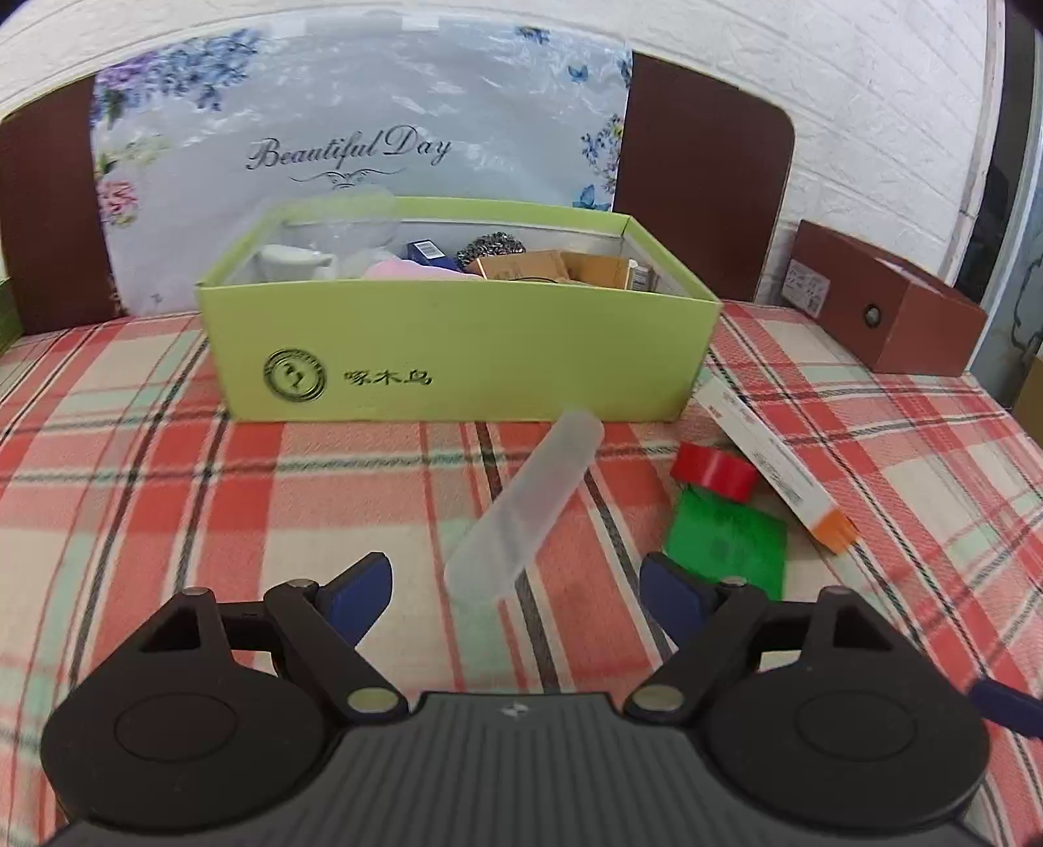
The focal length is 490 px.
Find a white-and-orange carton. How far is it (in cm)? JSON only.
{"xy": [776, 470], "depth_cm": 21.3}
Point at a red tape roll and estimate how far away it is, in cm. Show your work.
Location: (714, 473)
Opposite edges: (709, 491), (722, 449)
Apparent size = sqrt((722 - 709)^2 + (491 - 449)^2) = 44 px
Real size: about 2.1 cm
Depth = focal length * real size / apparent size = 490 * 2.1 / 44 = 23.4 cm
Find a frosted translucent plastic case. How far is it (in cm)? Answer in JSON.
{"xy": [528, 502], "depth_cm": 21.9}
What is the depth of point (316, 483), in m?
0.23
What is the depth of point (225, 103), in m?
0.27
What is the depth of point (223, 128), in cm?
27.9
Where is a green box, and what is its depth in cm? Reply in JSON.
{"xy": [727, 541], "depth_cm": 20.4}
